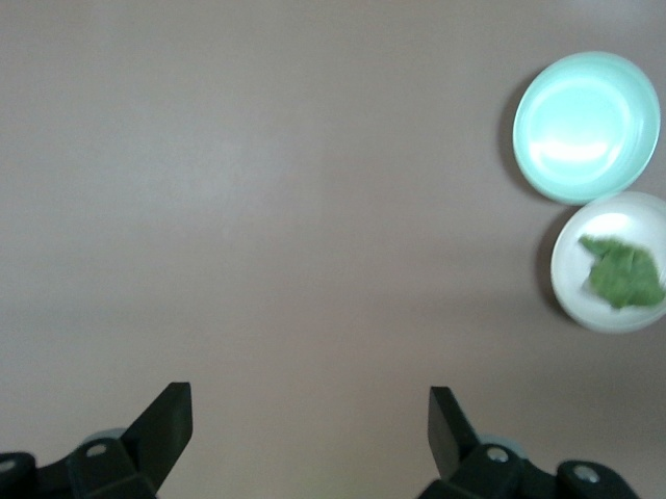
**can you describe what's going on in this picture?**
two round dishes, one turquoise and one white, sit on a plain greyish-beige surface at the right side. the white one holds a green leafy piece, and the turquoise one looks empty. two black gripper fingers poke in from the bottom edge.

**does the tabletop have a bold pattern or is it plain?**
plain, no bold pattern

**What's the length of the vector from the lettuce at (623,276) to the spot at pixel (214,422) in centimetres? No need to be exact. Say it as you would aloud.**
Sixty-seven centimetres

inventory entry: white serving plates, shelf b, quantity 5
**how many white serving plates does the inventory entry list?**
the entry lists 5 white serving plates.

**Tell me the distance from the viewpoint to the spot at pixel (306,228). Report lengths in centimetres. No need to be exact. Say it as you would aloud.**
Sixty-one centimetres

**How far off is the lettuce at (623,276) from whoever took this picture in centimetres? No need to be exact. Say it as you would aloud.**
Fifty-eight centimetres

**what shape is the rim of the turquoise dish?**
round

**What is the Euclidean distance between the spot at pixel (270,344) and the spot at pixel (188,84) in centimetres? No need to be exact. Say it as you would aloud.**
Forty-one centimetres

